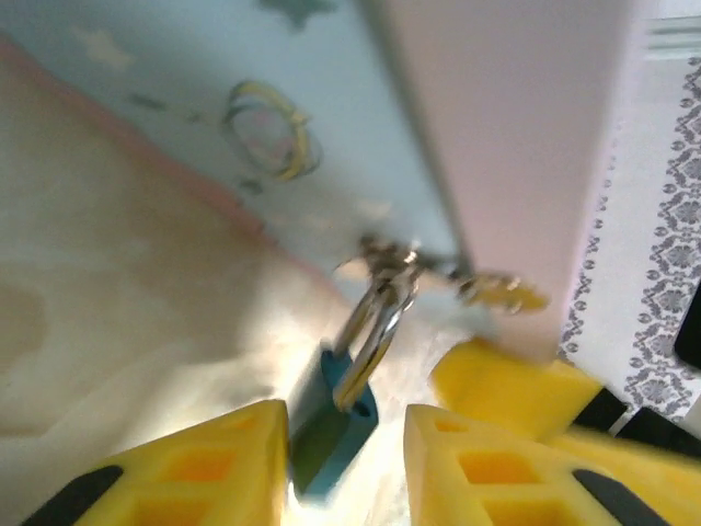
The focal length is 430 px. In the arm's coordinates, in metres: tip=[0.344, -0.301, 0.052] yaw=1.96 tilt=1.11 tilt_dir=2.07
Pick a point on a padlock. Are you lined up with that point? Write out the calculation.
Padlock: at (329, 422)
Going straight down, the gripper lands at: (346, 423)
Error right in the picture ≈ -0.005 m
Error up in the picture ≈ 0.004 m
Picture right, in the arm's axes = (cos(yaw), sin(yaw)) = (cos(1.96), sin(1.96)) = (-0.379, 0.925)
Picture up, in the arm's axes = (-sin(yaw), cos(yaw)) = (-0.925, -0.379)
Move = error right * picture right + error up * picture up = -0.005 * (-0.379, 0.925) + 0.004 * (-0.925, -0.379) = (-0.002, -0.006) m
Goal = tip + move = (0.344, -0.301) + (-0.002, -0.006) = (0.342, -0.307) m
Length of the move = sqrt((-0.002)^2 + (-0.006)^2) = 0.006 m
Lined up (within 0.02 m)? 0.006 < 0.02, so yes
